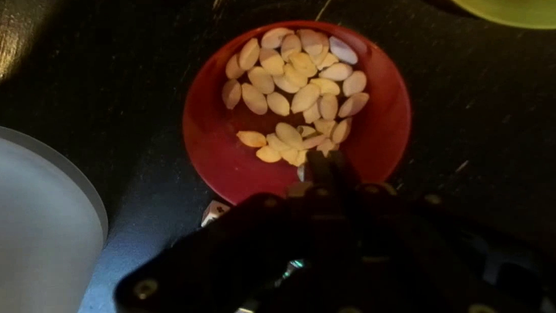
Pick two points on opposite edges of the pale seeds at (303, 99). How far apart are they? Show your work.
Actual size: about 2.2 cm
Edges: (291, 110), (318, 86)
Size in pixels = sqrt((318 - 291)^2 + (110 - 86)^2) = 36 px
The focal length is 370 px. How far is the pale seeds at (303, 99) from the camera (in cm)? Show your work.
Distance from the camera = focal length * actual size / size in pixels = 370 * 2.2 / 36 = 22.6 cm
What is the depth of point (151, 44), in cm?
22.0
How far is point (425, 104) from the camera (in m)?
0.238
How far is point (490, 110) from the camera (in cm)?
23.9
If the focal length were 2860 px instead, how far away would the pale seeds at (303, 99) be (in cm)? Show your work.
Distance from the camera = focal length * actual size / size in pixels = 2860 * 2.2 / 36 = 174.8 cm
